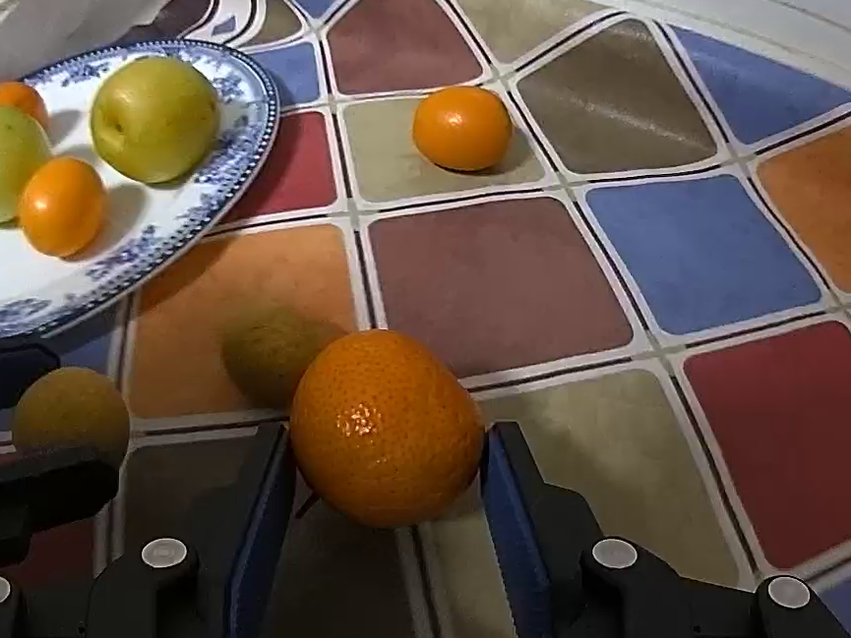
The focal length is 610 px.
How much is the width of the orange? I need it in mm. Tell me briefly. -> Looks like 38 millimeters.
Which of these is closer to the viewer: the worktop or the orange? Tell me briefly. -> It's the orange.
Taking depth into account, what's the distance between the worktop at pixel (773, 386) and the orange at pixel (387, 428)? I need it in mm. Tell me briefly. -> Close to 118 millimeters.
